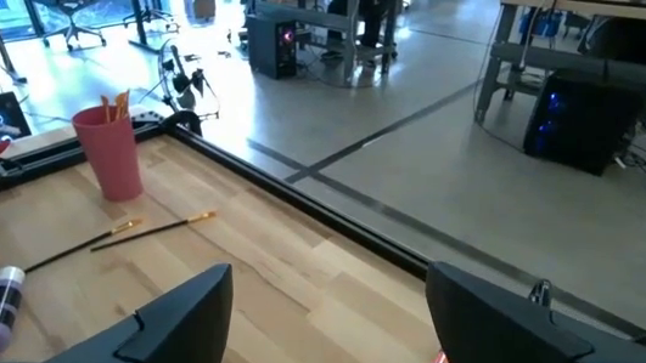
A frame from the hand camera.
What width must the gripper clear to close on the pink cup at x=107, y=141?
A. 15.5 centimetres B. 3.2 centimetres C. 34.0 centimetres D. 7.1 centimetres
D.
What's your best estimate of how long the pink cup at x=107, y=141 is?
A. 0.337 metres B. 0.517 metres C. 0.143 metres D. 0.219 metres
C.
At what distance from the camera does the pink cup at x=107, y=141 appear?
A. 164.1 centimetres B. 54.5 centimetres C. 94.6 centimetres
B.
